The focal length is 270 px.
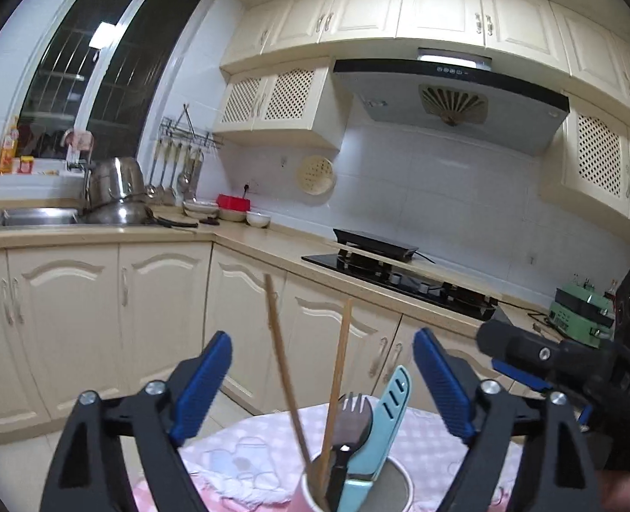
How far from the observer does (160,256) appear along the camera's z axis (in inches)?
34.43

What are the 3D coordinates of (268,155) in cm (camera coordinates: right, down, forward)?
(-30.7, -66.4, 164.3)

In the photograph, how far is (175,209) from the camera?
1.41 metres

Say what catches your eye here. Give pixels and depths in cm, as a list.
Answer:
- fork (352, 418): 16.6 cm

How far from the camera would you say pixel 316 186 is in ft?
4.79

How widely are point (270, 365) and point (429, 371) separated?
0.97 m

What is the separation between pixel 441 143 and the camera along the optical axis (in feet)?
3.70

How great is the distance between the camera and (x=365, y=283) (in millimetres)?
805

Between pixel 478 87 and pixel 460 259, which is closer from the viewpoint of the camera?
pixel 478 87

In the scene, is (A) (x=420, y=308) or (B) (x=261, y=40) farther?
(B) (x=261, y=40)

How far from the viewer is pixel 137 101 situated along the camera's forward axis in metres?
1.04

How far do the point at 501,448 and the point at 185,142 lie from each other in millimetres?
1710

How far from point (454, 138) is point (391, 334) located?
39.79 inches

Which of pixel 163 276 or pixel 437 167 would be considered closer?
pixel 163 276

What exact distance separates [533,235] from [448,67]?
841mm

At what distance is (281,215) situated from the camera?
1613 millimetres

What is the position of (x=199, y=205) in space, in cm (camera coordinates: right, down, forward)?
(-67.2, -29.6, 141.5)

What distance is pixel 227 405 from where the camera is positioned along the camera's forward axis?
1.08m
